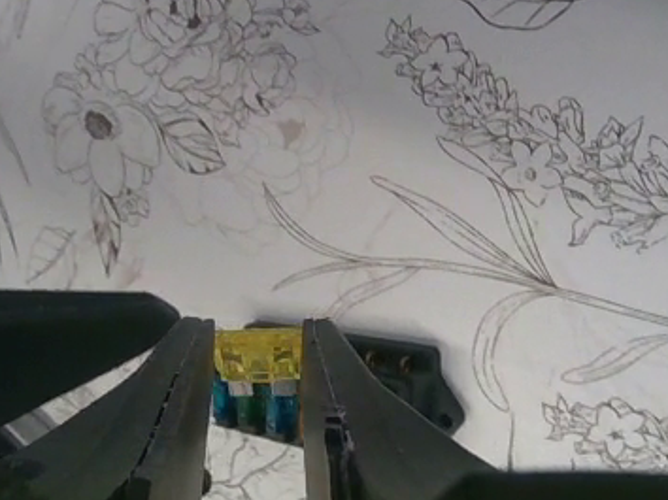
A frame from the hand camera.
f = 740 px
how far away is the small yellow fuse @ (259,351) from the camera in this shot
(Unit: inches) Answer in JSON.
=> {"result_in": 6.0}
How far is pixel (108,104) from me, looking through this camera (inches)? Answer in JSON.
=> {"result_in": 15.1}
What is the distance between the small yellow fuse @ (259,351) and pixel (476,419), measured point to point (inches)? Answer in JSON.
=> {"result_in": 6.3}
